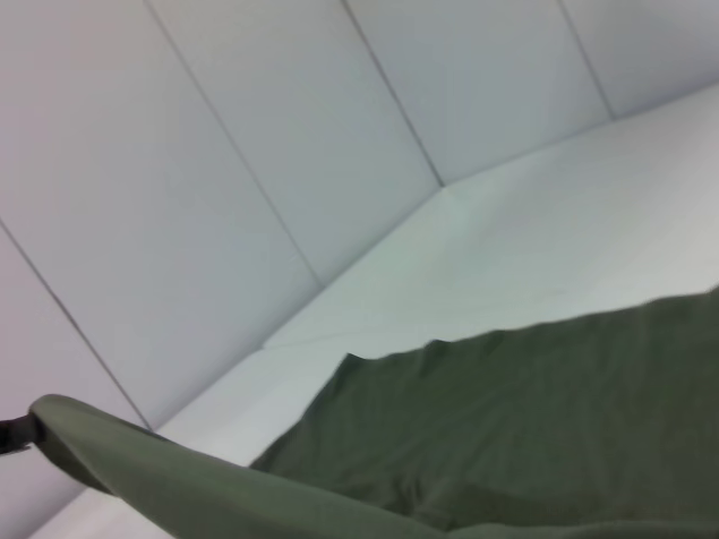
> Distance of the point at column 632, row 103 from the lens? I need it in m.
1.120 meters
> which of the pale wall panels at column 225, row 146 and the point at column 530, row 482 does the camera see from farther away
the pale wall panels at column 225, row 146
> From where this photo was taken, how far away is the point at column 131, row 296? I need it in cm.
102.6 centimeters
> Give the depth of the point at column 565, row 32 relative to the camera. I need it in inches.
44.2 inches
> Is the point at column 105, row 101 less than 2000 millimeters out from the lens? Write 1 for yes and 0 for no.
1
